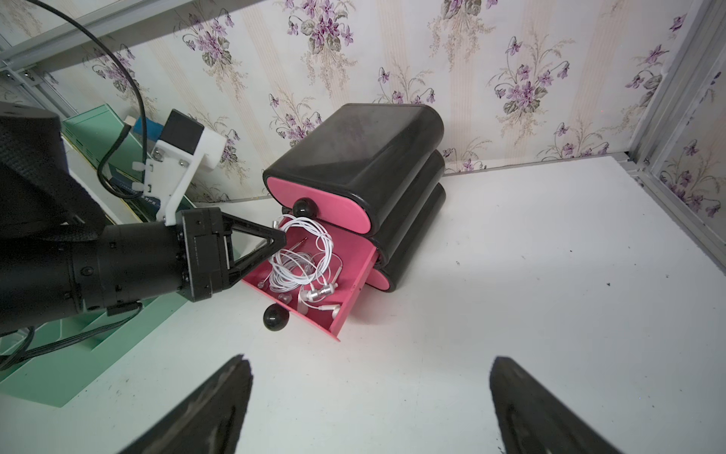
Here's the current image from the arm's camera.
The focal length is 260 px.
After a 22 centimeters push forward along its pointing axis, is the end effector still shy of the round black knob at pixel [276, 317]?
Answer:
No.
teleop check: sideways distance from claw to the round black knob at pixel [276, 317]?
Answer:
10.8 centimeters left to line up with the round black knob at pixel [276, 317].
